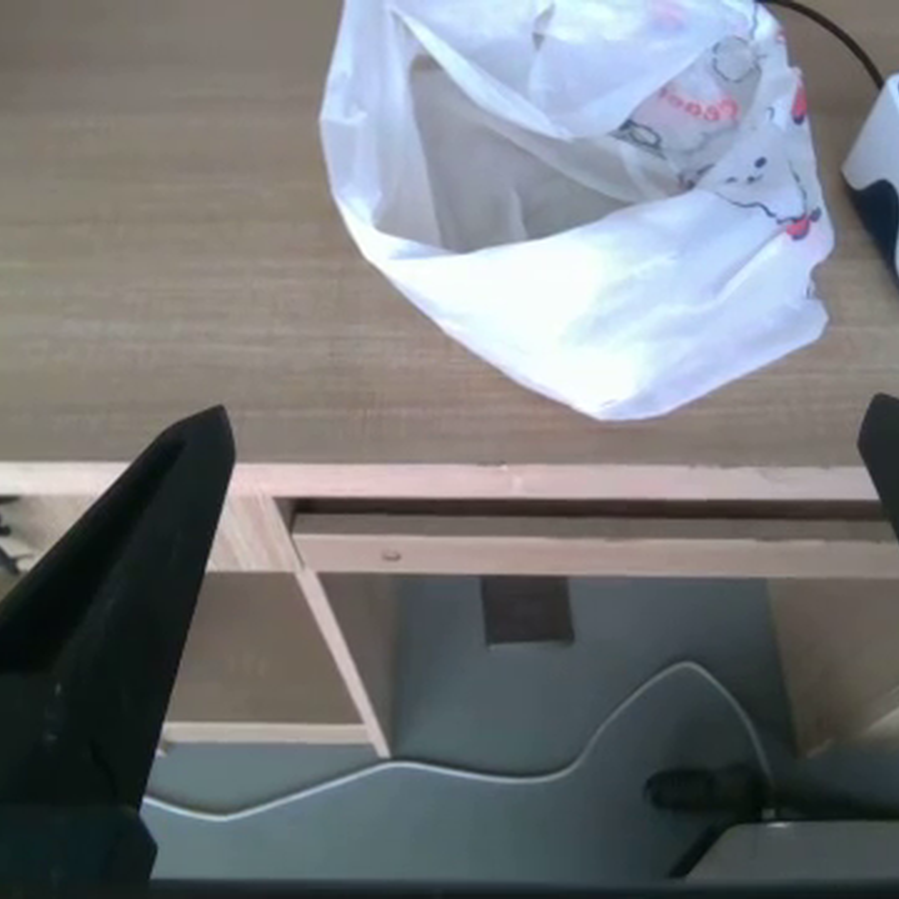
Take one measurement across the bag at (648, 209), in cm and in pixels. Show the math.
Real size ≈ 22.5 cm
Edges: (340, 209), (825, 209)
Apparent size = 825 - 340 = 485 px
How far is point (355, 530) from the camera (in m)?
0.475
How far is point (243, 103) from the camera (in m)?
0.528
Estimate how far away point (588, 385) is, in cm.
35.9
